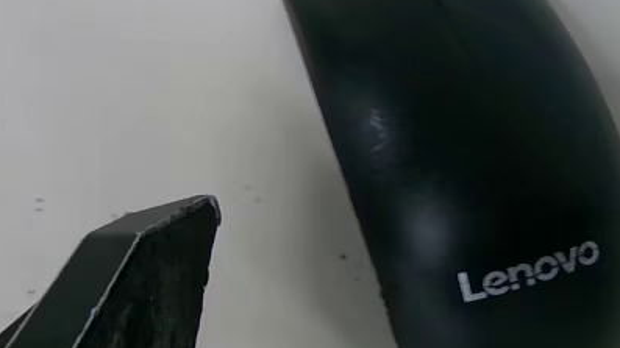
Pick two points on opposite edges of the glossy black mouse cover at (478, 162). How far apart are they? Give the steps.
True size ≈ 5.3 cm
Opposite edges: (354, 203), (611, 120)
Apparent size = sqrt((611 - 354)^2 + (203 - 120)^2) = 270 px
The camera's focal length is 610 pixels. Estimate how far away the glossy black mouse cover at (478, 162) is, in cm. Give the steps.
Distance from the camera = focal length * true size / apparent size = 610 * 5.3 / 270 = 12.0 cm
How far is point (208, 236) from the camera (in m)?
0.098
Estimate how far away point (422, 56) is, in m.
0.120
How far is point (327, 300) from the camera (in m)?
0.124
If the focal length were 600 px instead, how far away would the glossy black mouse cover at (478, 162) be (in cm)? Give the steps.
Distance from the camera = focal length * true size / apparent size = 600 * 5.3 / 270 = 11.8 cm
